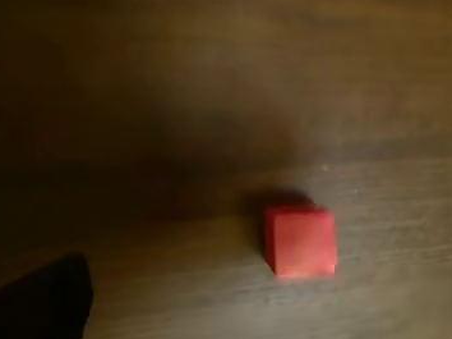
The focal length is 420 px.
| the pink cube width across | 0.03 meters |
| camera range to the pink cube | 0.18 meters |
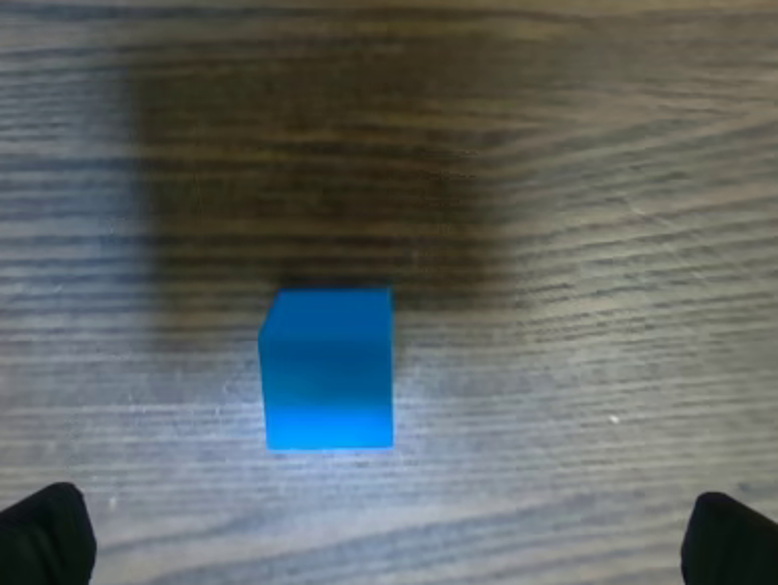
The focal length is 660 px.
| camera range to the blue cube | 0.13 meters |
